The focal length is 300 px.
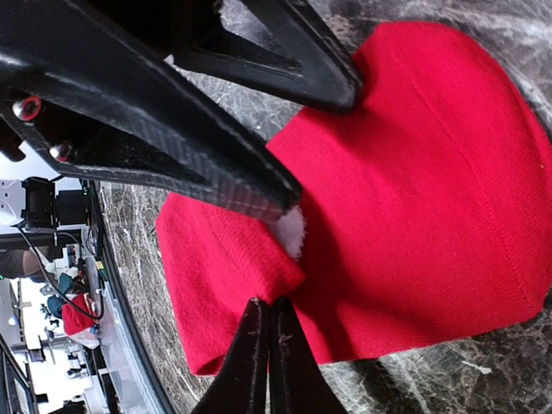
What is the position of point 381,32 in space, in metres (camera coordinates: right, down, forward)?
(0.030, -0.046, 0.065)

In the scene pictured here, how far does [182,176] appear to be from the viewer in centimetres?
6.2

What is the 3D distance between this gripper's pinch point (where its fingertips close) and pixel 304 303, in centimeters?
1.5

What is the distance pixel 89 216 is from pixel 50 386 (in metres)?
3.429

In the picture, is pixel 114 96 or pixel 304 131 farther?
pixel 304 131

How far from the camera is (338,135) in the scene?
8.2cm

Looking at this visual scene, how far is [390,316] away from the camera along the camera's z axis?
70 millimetres

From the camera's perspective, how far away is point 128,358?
342 mm

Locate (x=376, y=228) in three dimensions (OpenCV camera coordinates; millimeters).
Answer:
(29, 6, 74)

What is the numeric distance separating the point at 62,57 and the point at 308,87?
0.201 feet

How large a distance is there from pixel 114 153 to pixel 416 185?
76mm

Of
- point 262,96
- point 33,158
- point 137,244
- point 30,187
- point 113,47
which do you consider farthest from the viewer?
point 33,158

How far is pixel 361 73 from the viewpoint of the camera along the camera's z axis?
6.8 centimetres

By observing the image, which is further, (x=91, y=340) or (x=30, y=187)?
(x=91, y=340)

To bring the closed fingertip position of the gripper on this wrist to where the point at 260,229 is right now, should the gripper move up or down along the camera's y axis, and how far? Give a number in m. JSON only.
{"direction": "up", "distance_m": 0.023}

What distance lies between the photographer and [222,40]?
0.088m

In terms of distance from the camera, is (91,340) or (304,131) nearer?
(304,131)

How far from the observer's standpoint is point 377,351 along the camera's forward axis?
2.86 inches

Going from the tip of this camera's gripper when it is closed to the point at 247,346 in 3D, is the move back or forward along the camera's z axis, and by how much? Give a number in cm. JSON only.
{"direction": "back", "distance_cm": 2.4}

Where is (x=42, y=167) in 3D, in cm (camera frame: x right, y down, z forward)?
(-49.8, -8.9, 52.1)

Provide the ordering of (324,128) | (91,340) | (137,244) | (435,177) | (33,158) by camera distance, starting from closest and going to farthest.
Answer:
(435,177) → (324,128) → (137,244) → (33,158) → (91,340)

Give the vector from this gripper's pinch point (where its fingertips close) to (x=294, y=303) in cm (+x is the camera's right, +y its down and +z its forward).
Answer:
(0.8, 0.1, 1.3)

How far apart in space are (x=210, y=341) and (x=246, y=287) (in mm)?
32

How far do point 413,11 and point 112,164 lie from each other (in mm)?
90

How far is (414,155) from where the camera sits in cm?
6.5

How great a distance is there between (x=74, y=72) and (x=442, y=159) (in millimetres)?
75

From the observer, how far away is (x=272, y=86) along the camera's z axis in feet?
0.273
